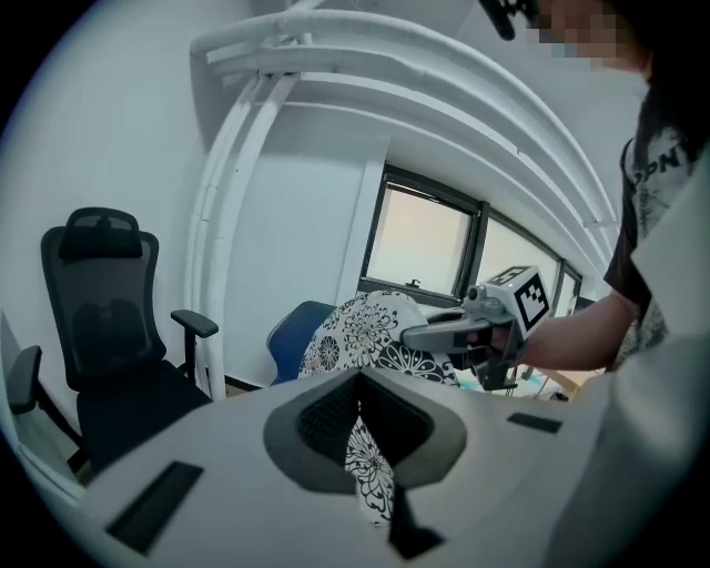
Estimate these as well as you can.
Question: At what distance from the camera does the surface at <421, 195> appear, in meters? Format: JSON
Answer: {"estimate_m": 1.08}

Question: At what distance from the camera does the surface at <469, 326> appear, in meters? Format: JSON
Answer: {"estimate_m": 0.17}

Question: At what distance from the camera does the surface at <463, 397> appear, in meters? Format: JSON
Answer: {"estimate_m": 0.06}

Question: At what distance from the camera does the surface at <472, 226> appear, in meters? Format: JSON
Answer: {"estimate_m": 1.14}

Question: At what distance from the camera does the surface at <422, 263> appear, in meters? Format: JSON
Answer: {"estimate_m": 1.22}

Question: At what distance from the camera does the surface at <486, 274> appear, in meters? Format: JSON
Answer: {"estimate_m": 1.23}

